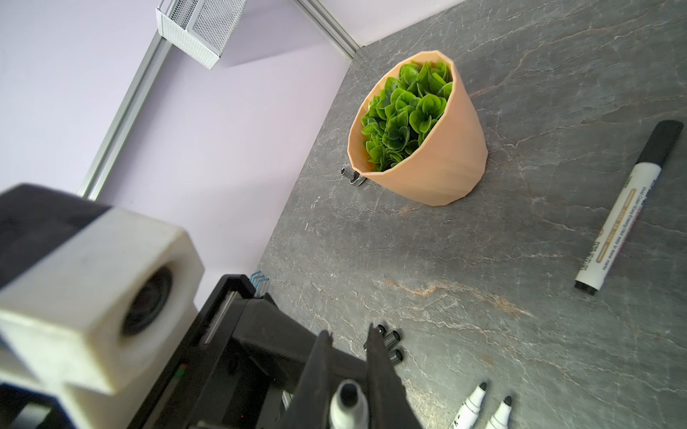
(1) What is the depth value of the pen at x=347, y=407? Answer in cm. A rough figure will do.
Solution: 7
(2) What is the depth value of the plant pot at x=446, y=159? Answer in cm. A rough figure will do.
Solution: 23
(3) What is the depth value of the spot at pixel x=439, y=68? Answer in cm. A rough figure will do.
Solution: 24
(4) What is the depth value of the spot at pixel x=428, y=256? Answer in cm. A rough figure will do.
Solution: 30
